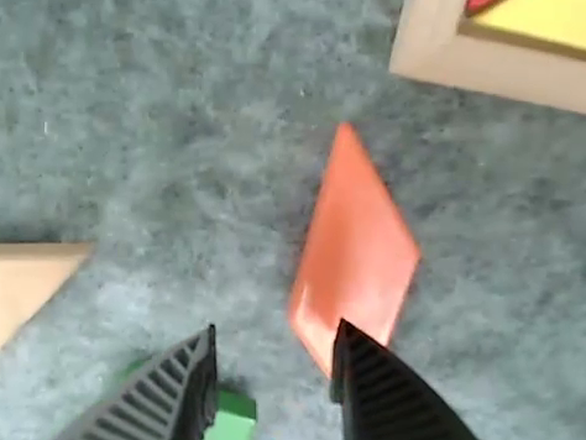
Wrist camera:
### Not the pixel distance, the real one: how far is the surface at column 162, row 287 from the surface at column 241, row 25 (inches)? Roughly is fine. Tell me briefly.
About 2 in, straight-line.

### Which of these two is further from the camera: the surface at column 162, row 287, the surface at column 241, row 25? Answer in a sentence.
The farther one is the surface at column 162, row 287.

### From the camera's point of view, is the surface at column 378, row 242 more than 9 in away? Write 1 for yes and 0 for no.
0

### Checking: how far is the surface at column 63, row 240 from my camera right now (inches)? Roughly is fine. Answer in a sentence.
It's 5 in away.

